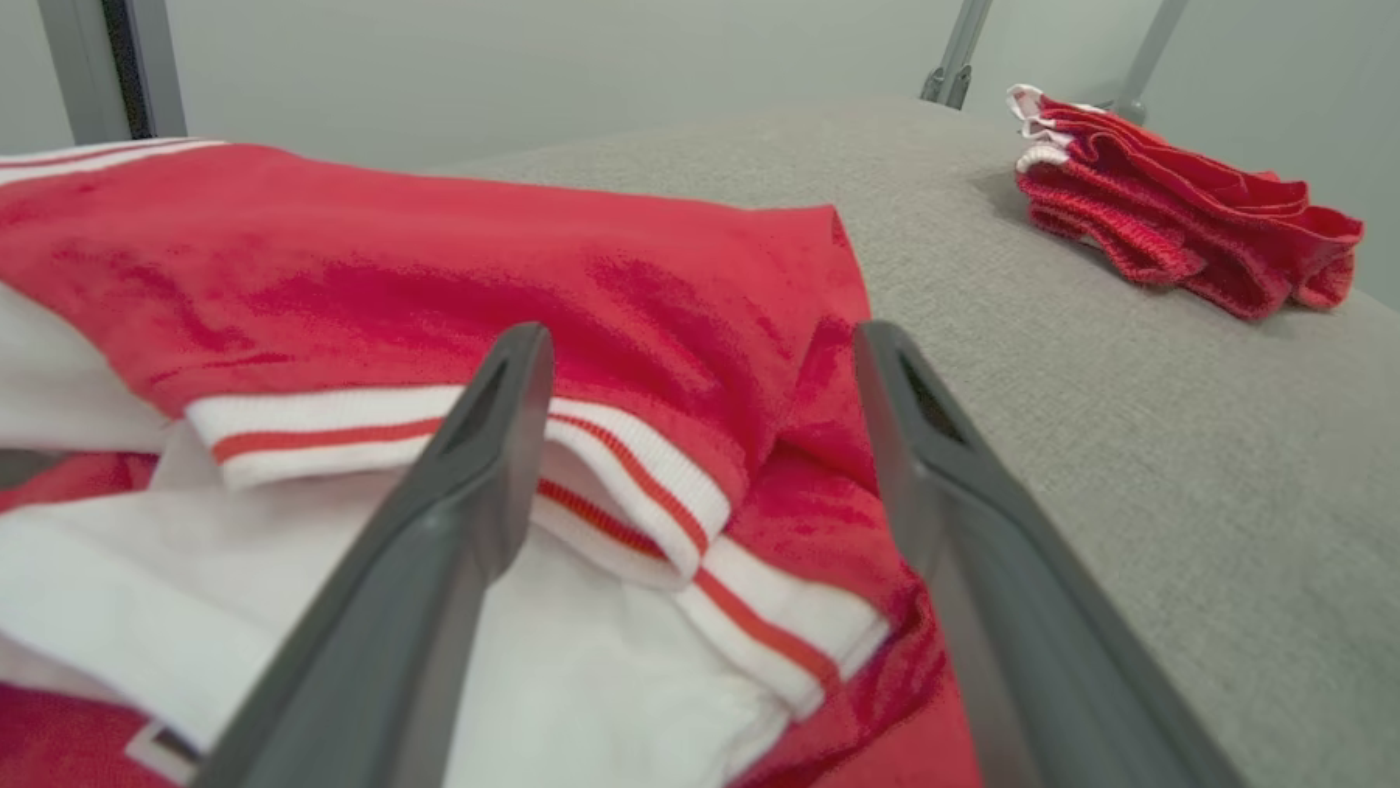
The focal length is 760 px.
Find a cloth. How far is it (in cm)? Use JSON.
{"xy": [1208, 229], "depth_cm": 33.3}
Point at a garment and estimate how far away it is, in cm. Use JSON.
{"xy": [289, 291], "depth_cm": 13.3}
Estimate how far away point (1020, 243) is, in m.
0.373
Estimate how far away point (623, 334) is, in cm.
13.2
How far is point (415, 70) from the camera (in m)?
0.621
